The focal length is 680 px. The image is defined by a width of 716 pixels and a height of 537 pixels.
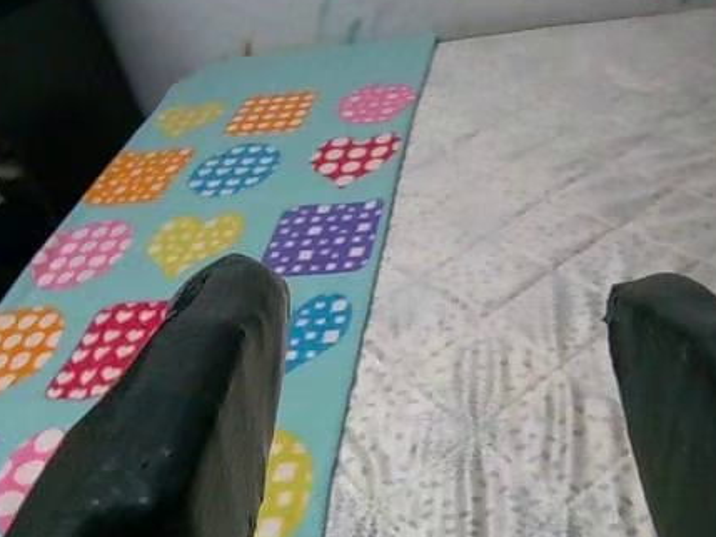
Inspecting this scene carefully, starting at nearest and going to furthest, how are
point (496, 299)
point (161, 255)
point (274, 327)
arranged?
1. point (274, 327)
2. point (496, 299)
3. point (161, 255)

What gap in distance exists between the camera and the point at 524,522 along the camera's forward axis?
17.99 inches

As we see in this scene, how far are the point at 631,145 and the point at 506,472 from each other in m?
0.47

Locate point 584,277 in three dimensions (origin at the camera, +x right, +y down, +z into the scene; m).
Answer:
(0.213, 0.009, 0.631)

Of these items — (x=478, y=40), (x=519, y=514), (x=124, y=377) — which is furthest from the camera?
(x=478, y=40)

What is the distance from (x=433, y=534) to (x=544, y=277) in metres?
0.28

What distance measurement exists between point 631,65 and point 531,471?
0.68m

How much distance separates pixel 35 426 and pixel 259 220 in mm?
326

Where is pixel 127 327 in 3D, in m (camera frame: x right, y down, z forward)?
(-0.240, 0.062, 0.726)

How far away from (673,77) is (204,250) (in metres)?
0.65

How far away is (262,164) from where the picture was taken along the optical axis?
93.6cm

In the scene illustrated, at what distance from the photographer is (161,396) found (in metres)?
0.07

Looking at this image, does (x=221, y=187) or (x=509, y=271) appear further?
(x=221, y=187)

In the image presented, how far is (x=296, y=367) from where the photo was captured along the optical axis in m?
0.62

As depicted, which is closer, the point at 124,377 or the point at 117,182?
the point at 124,377

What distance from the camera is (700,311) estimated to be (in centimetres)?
8.2

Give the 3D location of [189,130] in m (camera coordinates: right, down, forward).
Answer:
(-0.257, -0.210, 1.057)

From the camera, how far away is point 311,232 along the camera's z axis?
0.79 meters

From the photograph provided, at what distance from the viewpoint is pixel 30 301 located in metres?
0.80

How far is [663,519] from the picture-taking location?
0.285ft

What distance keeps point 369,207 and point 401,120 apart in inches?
8.08

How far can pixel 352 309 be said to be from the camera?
67.0 centimetres

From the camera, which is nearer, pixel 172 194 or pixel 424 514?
pixel 424 514
